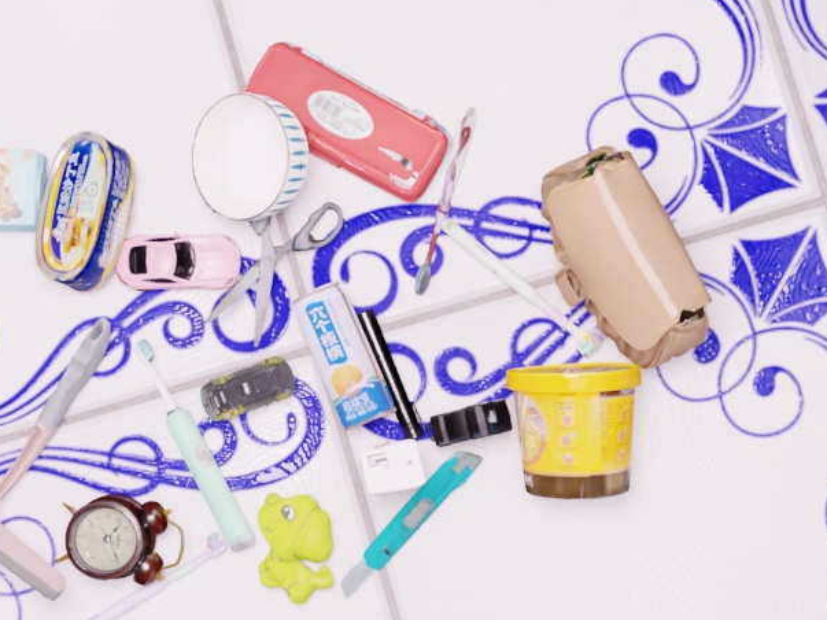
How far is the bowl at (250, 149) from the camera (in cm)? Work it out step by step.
Edges: (250, 92), (250, 221)
Physical size across the line of sight ≈ 12.0 cm
Size in the image = 221 − 92 = 129 px
Focal length ≈ 1260 px
Distance = focal length × physical size ÷ size in the image = 1260 × 12.0 ÷ 129 = 117.2 cm
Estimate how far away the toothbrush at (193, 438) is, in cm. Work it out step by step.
Edges: (139, 338), (244, 549)
Physical size across the line of sight ≈ 22.7 cm
Size in the image = √((244 − 139)² + (549 − 338)²) = 236 px
Distance = focal length × physical size ÷ size in the image = 1260 × 22.7 ÷ 236 = 121.2 cm
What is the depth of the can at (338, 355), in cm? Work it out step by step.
Edges: (312, 291), (370, 422)
Physical size across the line of sight ≈ 13.5 cm
Size in the image = √((370 − 312)² + (422 − 291)²) = 143 px
Distance = focal length × physical size ÷ size in the image = 1260 × 13.5 ÷ 143 = 119.0 cm
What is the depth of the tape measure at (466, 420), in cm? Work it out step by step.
Edges: (431, 431), (510, 413)
Physical size across the line of sight ≈ 7.6 cm
Size in the image = √((510 − 431)² + (431 − 413)²) = 81 px
Distance = focal length × physical size ÷ size in the image = 1260 × 7.6 ÷ 81 = 118.2 cm
